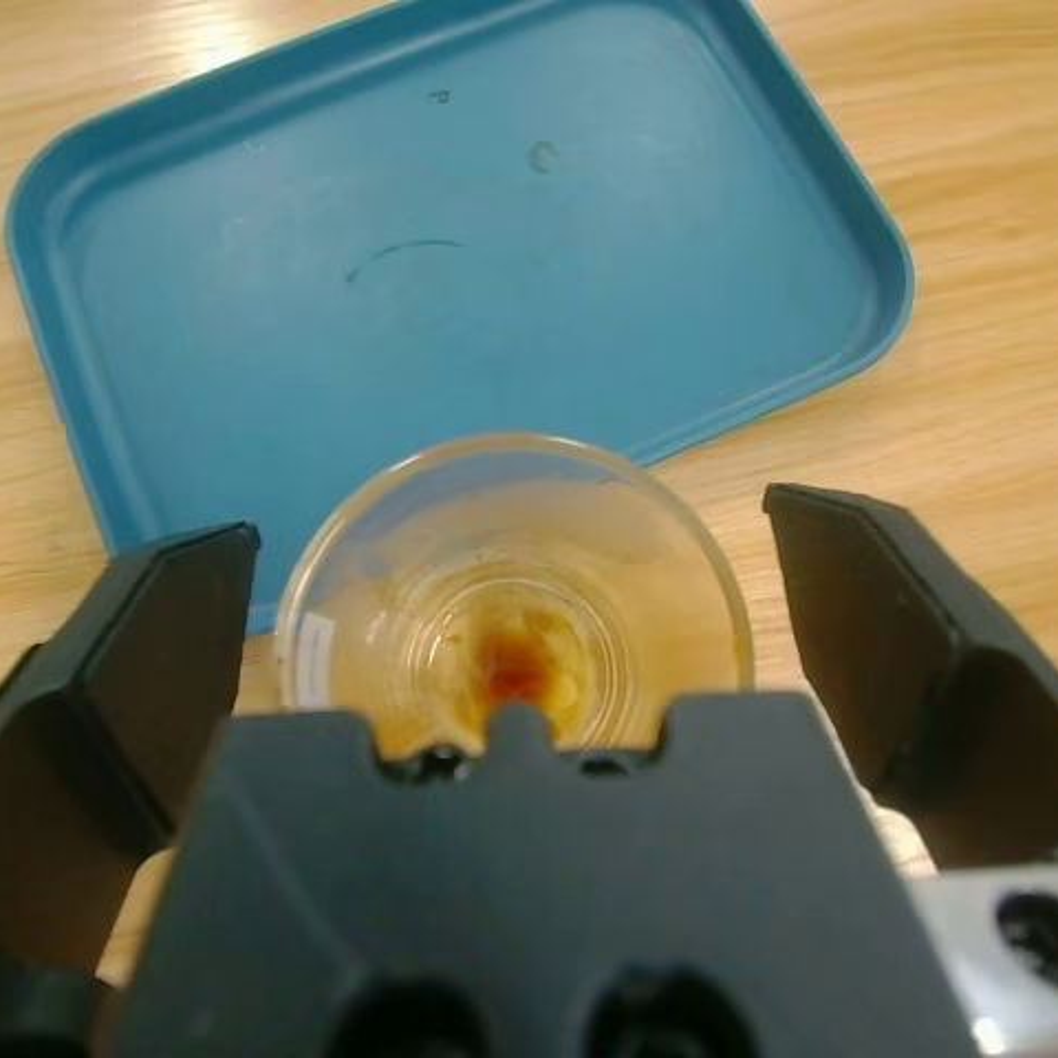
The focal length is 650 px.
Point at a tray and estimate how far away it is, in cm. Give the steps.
Pixel: (433, 221)
Edges: (67, 423), (811, 101)
Apparent size = sqrt((811 - 67)^2 + (423 - 101)^2) = 811 px
True size: about 24.2 cm
Distance from the camera = focal length * true size / apparent size = 650 * 24.2 / 811 = 19.4 cm
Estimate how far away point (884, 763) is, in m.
0.08
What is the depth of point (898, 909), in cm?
4.3
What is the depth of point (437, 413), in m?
0.19
